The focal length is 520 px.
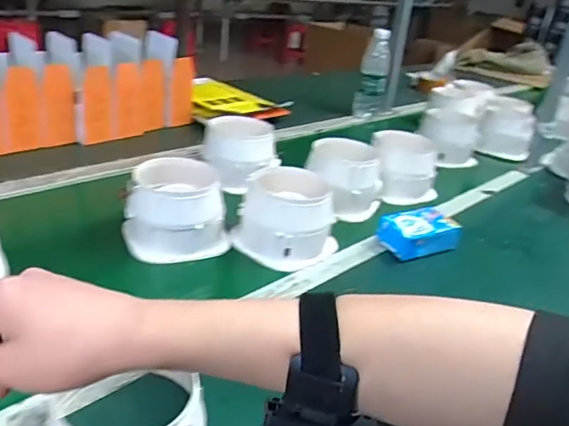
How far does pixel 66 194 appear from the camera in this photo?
100.5 centimetres

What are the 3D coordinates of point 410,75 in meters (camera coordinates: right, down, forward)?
(0.445, -0.487, 1.829)

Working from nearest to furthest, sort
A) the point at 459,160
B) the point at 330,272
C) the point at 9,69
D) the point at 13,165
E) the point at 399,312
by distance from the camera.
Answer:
the point at 399,312
the point at 330,272
the point at 9,69
the point at 13,165
the point at 459,160

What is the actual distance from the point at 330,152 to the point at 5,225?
613 millimetres

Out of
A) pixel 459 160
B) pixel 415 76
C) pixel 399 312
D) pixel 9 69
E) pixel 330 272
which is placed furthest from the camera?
pixel 415 76

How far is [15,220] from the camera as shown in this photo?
96.6 centimetres

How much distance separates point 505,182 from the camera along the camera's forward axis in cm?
106.5

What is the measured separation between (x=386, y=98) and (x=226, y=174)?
26.53 inches

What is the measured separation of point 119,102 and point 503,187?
764 mm

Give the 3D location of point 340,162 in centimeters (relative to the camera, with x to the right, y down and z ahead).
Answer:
(9.1, -8.2, 84.0)

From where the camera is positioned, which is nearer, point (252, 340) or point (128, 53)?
point (252, 340)

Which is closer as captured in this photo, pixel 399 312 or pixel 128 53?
pixel 399 312

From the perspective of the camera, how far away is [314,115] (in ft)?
7.025

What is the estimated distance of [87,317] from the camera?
276mm

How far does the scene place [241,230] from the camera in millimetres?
743

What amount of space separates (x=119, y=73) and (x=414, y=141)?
558 millimetres

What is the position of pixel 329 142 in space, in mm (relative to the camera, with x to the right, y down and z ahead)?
(76, -119, 870)

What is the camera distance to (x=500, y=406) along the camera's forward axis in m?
0.245

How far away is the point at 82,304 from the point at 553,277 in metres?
0.827

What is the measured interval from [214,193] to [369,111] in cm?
80.7

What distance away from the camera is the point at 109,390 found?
47.0 centimetres

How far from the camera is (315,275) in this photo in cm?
67.4
